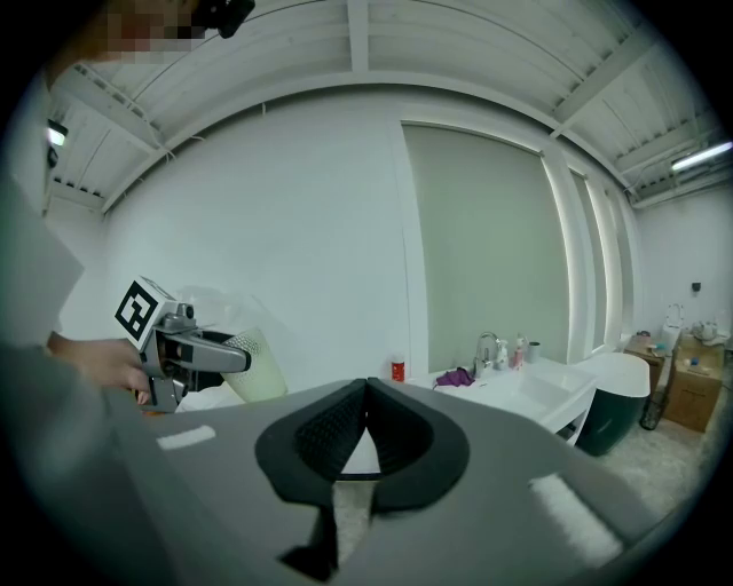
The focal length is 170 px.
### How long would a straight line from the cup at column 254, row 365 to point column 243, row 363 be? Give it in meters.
The Euclidean distance from the cup at column 254, row 365 to point column 243, row 363 measures 0.032 m.

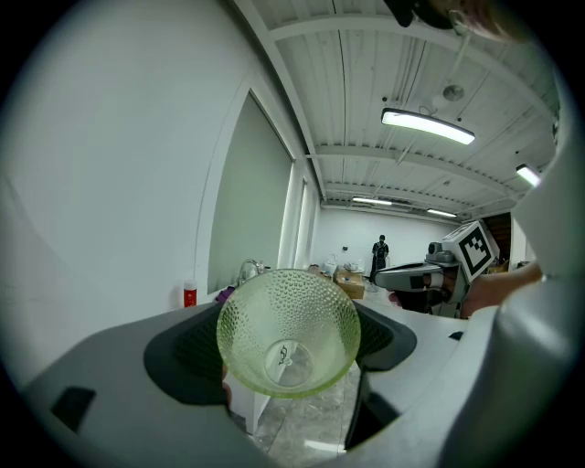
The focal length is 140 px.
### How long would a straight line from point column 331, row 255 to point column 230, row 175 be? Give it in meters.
The Euclidean distance from point column 331, row 255 to point column 230, row 175 measures 4.555 m.

